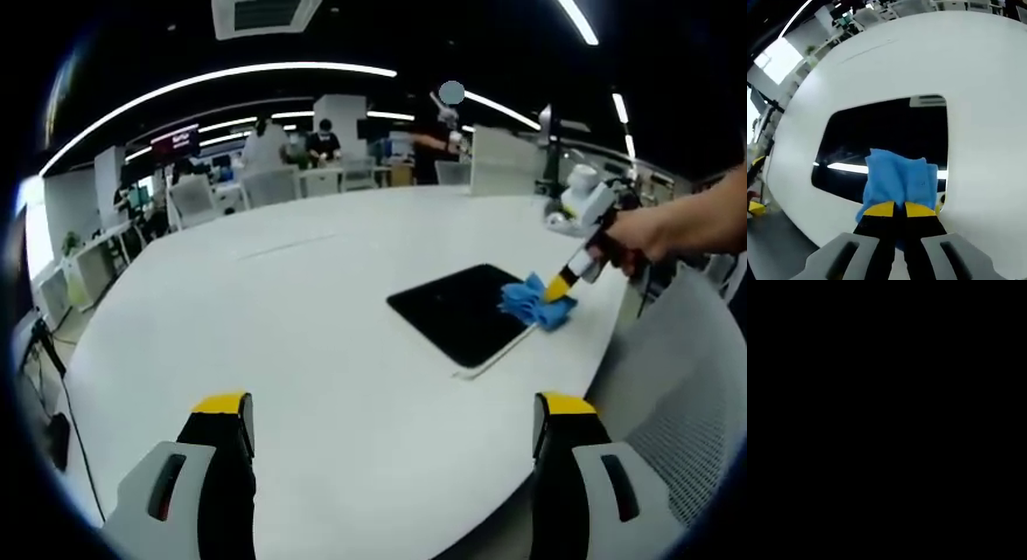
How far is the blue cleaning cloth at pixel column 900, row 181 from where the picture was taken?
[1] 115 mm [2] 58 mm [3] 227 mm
1
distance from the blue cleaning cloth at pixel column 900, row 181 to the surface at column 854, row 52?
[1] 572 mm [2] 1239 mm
1
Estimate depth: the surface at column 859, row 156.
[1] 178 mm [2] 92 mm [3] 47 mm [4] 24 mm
1
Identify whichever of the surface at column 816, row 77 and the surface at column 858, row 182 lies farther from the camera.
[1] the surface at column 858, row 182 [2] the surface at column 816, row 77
2
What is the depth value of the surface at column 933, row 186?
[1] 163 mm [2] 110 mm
2
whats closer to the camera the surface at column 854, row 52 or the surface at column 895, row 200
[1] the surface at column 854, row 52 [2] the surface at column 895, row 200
2
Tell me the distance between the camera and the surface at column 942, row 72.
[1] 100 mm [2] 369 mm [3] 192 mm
3
